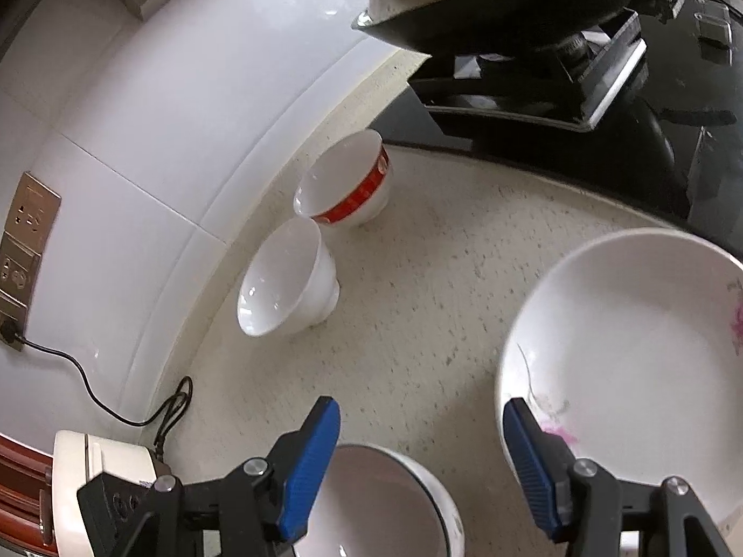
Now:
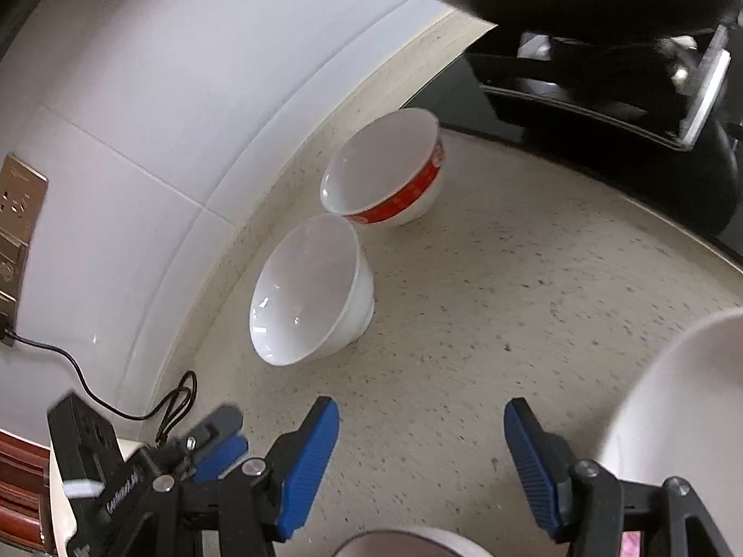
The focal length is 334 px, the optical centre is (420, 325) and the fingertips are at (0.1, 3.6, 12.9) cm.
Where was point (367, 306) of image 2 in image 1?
[330, 286]
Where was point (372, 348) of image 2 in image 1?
[337, 324]
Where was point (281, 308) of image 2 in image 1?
[264, 296]
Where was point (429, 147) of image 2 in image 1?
[374, 157]
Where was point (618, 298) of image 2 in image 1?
[530, 254]
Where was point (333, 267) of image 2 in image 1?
[304, 260]
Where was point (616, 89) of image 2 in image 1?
[533, 91]
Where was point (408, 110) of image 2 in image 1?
[360, 131]
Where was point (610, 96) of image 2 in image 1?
[529, 98]
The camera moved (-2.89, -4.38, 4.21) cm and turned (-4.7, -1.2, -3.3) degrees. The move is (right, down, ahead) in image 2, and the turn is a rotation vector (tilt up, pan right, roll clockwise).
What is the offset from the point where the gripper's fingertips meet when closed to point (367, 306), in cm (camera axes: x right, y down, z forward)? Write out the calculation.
In image 1: (330, 286)
Lens distortion: small
With the camera's turn undone = (330, 286) rotated by (4.7, 1.2, 3.3) degrees = (339, 253)
Disparity in y = 253 - 306 = -53 px
Pixels from centre = 253 - 325 = -72 px
Depth = (focal length × move down - pixels from centre × move ahead) / disparity = (334 × (-4.38) - (-72) × 4.21) / (-53) = (-1462.92 - (-303.12)) / (-53) = -1159.8 / (-53) = 21.9 cm
Right of the camera = (x - centre x) × depth / focal length = (367 - 420) × 21.9 / 334 = -3.5 cm
Down from the camera = (y - centre y) × depth / focal length = (306 - 325) × 21.9 / 334 = -1.2 cm
From the fingertips = (right, down, depth) - fingertips = (-3.5, -1.2, 21.9) - (0.1, 3.6, 12.9) = (-3.6, -4.8, 9.0) cm
Would closing now pinch that exact spot? no
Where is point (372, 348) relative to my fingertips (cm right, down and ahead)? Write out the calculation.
In image 1: (337, 324)
Lens distortion: small
With the camera's turn undone = (337, 324) rotated by (4.7, 1.2, 3.3) degrees = (345, 292)
Disparity in y = 292 - 348 = -56 px
Pixels from centre = 292 - 325 = -33 px
Depth = (focal length × move down - pixels from centre × move ahead) / disparity = (334 × (-4.38) - (-33) × 4.21) / (-56) = (-1462.92 - (-138.93)) / (-56) = -1323.99 / (-56) = 23.6 cm
Right of the camera = (x - centre x) × depth / focal length = (372 - 420) × 23.6 / 334 = -3.4 cm
Down from the camera = (y - centre y) × depth / focal length = (348 - 325) × 23.6 / 334 = 1.6 cm
From the fingertips = (right, down, depth) - fingertips = (-3.4, 1.6, 23.6) - (0.1, 3.6, 12.9) = (-3.5, -2.0, 10.7) cm
Would closing now pinch that exact spot? no
